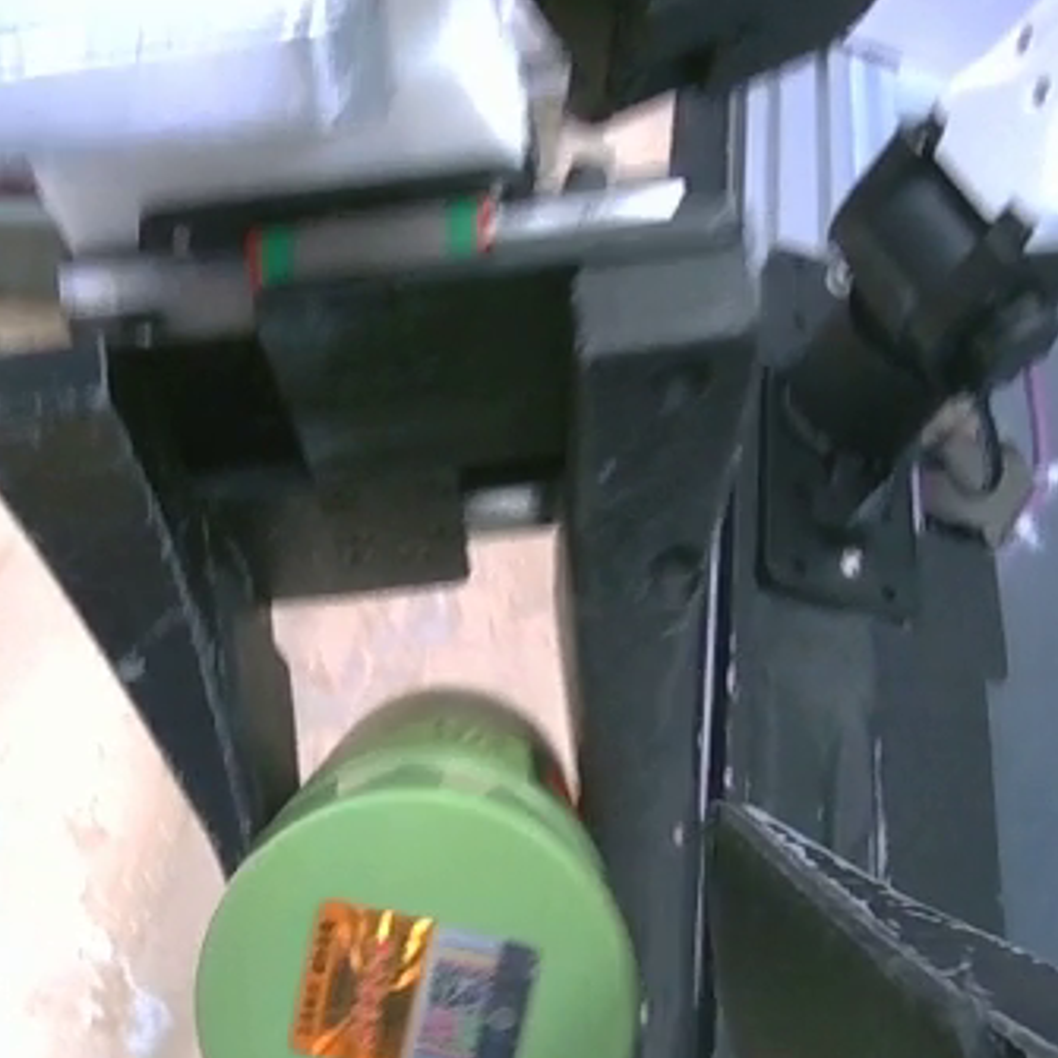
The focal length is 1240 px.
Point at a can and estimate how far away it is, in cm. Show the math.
Pixel: (421, 983)
Opposite edges: (203, 1057), (604, 885)
Size in pixels = sqrt((604 - 203)^2 + (1057 - 885)^2) = 436 px
True size ≈ 4.9 cm
Depth = focal length * true size / size in pixels = 1240 * 4.9 / 436 = 13.9 cm
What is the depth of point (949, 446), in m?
0.554
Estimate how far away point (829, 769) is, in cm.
46.8
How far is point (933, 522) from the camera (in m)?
0.540
